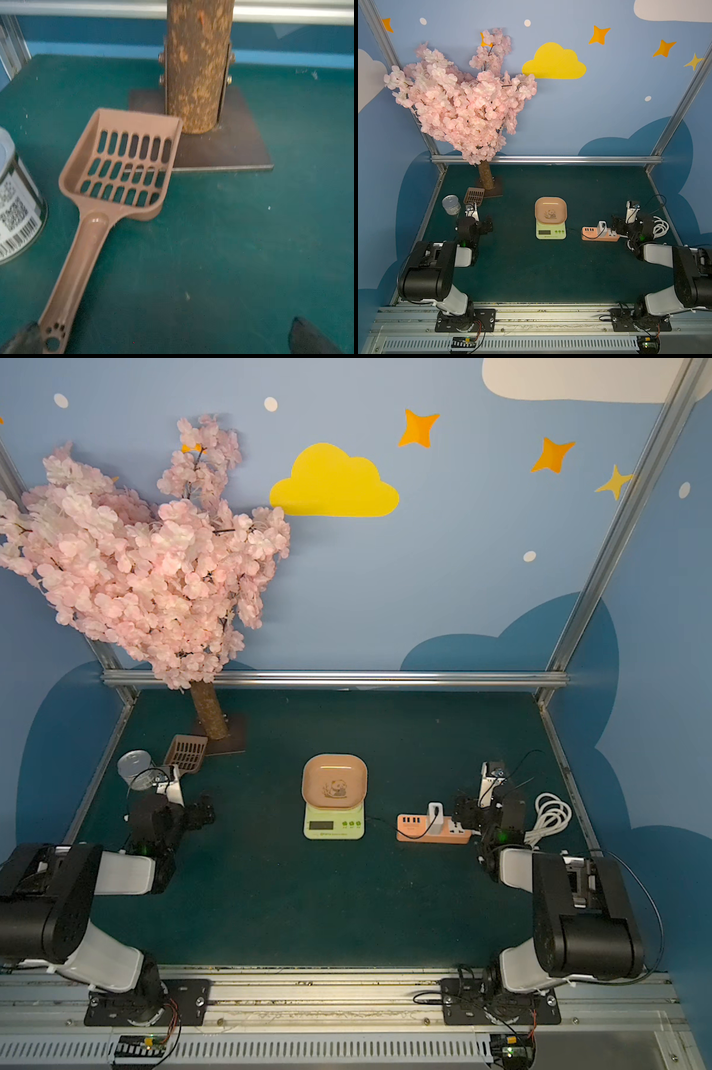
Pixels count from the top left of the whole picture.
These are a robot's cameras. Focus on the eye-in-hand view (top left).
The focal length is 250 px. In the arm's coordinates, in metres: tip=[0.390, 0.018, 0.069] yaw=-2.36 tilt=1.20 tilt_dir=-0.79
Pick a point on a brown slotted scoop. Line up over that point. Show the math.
Brown slotted scoop: at (119, 169)
Spot straight below the gripper: (166, 353)
Gap right in the picture ~ -0.042 m
Gap up in the picture ~ 0.131 m
Picture right, in the arm's axes = (cos(yaw), sin(yaw)) = (cos(-2.36), sin(-2.36)) = (-0.710, -0.704)
Picture up, in the arm's axes = (-sin(yaw), cos(yaw)) = (0.704, -0.710)
Move = gap right * picture right + gap up * picture up = -0.042 * (-0.710, -0.704) + 0.131 * (0.704, -0.710) = (0.122, -0.063) m
Target = tip + move = (0.390, 0.018) + (0.122, -0.063) = (0.512, -0.045) m
Distance to move = sqrt(0.122**2 + (-0.063)**2) = 0.137 m
Lined up already (within 0.02 m)? 0.137 >= 0.02, so no
